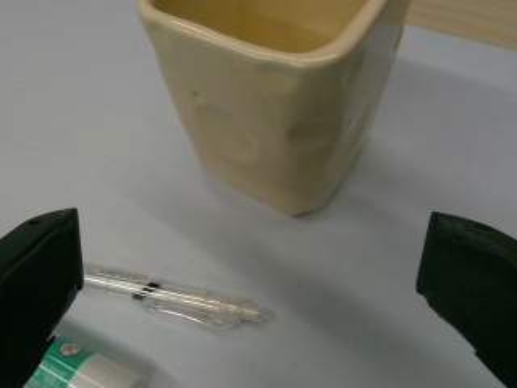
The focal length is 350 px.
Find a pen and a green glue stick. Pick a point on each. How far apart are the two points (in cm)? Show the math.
Pen: pixel (212, 311), depth ≈ 17.2 cm
Green glue stick: pixel (73, 367), depth ≈ 15.4 cm
Offset in the image plane ≈ 6.5 cm
Depth offset = 17.2 − 15.4 = 1.8 cm
Total distance = √(offset in the image plane² + depth offset²) = √(6.5² + 1.8²) = 6.7 cm
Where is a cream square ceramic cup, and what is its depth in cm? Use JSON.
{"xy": [277, 65], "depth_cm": 10.5}
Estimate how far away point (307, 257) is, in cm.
17.4
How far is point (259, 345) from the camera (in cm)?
16.1
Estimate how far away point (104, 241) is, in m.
0.202
